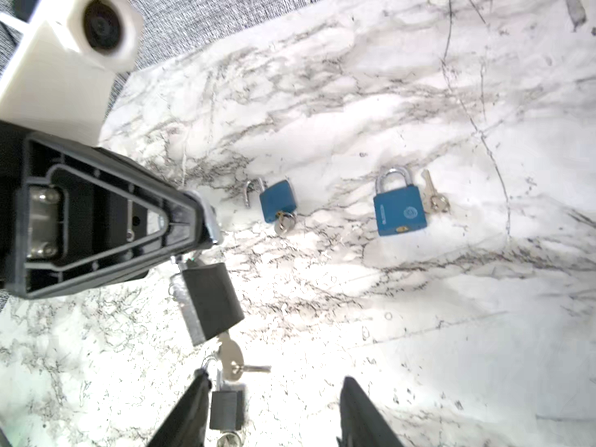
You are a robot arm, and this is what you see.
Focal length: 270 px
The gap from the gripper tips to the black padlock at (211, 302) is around 4.2 centimetres.
